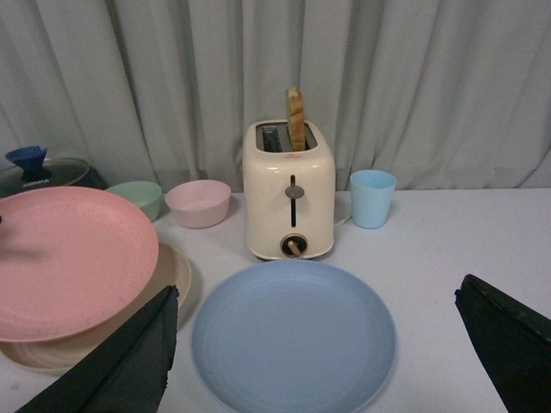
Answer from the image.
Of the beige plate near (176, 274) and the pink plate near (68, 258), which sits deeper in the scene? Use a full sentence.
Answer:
Of the beige plate near (176, 274) and the pink plate near (68, 258), the more distant from the viewpoint is the beige plate.
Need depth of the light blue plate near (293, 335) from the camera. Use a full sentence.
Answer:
From where the picture was taken, the light blue plate near (293, 335) is about 39.9 centimeters away.
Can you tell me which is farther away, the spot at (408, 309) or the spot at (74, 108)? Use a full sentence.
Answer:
Between the spot at (74, 108) and the spot at (408, 309), the one that lies farther from the camera is the spot at (74, 108).
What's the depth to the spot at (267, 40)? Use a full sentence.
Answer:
The spot at (267, 40) is at a depth of 54.8 centimeters.
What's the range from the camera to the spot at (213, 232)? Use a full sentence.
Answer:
Looking through the camera, the spot at (213, 232) is about 59.6 centimeters away.
